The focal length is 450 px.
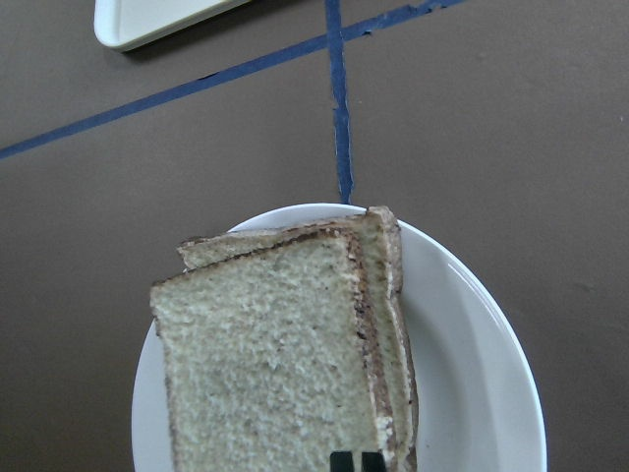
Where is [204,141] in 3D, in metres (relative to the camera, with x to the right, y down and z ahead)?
(-0.075, -0.063, 0.306)

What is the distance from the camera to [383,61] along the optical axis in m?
0.261

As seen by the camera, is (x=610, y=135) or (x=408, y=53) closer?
(x=610, y=135)

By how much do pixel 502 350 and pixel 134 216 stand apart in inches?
9.96

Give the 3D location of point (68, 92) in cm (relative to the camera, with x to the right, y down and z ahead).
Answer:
(-20.6, -11.8, 37.8)

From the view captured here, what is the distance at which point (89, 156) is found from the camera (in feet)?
1.151

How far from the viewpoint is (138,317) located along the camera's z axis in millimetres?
301

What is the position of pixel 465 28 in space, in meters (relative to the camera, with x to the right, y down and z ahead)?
(0.081, -0.111, 0.245)

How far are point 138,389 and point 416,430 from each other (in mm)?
146

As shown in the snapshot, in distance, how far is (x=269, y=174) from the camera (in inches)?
11.01

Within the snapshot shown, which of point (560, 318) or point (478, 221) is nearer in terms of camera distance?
point (560, 318)

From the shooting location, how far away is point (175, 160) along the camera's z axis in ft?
1.030

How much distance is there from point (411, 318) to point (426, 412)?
0.042 m

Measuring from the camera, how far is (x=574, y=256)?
0.201 m

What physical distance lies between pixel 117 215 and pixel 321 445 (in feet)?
0.751

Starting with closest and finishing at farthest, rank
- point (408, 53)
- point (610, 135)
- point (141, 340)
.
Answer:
point (610, 135), point (408, 53), point (141, 340)

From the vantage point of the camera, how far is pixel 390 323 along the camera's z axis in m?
0.183

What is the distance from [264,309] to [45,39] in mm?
375

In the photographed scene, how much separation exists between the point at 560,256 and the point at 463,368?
69 mm

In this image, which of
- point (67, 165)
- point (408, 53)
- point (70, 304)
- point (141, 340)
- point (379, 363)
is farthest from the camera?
point (67, 165)

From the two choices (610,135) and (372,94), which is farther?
(372,94)

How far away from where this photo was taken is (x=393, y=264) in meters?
0.185

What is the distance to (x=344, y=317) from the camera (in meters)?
0.178
